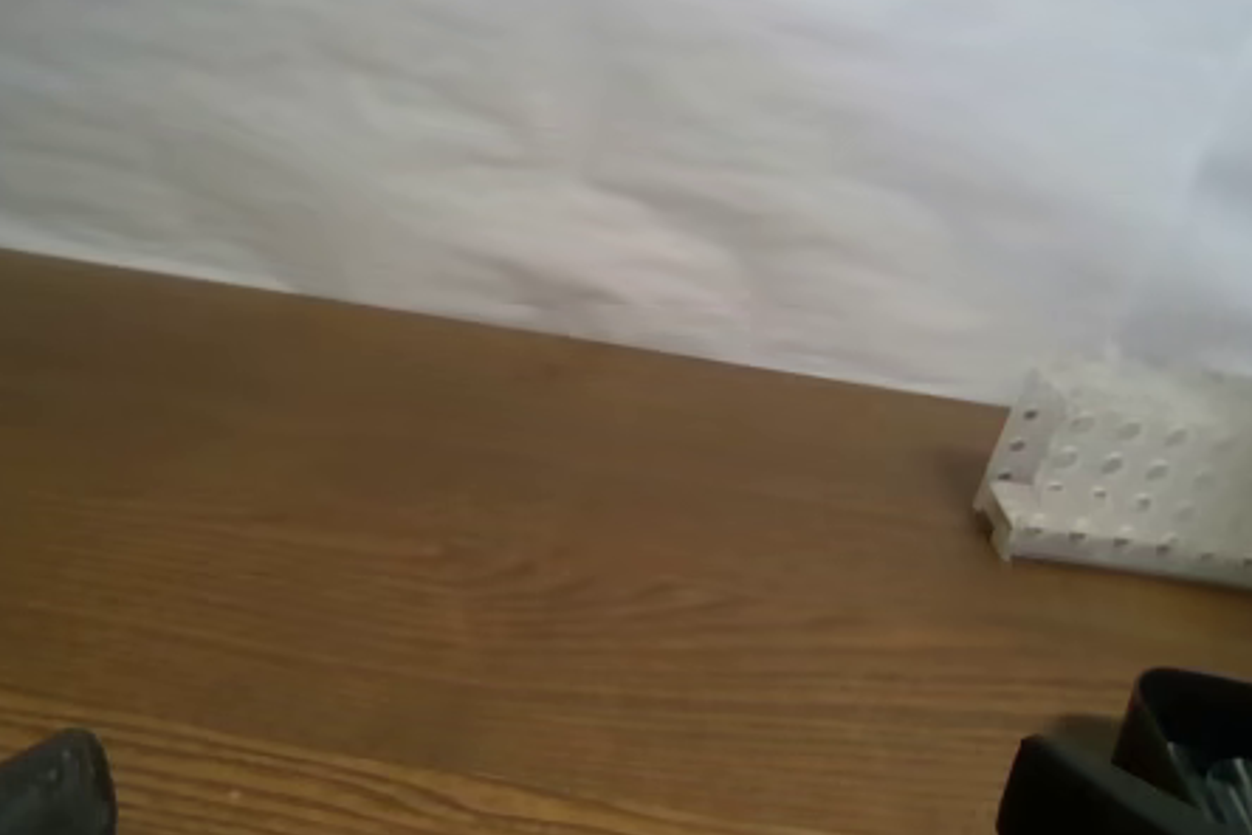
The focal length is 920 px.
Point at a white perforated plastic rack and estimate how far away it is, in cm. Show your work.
Pixel: (1211, 478)
Endpoints: (1202, 579), (1231, 375)
Apparent size = √((1231 − 1202)² + (579 − 375)²) = 206 px
Actual size ≈ 10.1 cm
Distance from the camera = focal length × actual size ÷ apparent size = 920 × 10.1 ÷ 206 = 45.1 cm
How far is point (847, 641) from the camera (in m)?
0.39
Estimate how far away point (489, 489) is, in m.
0.46
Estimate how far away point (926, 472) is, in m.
0.53
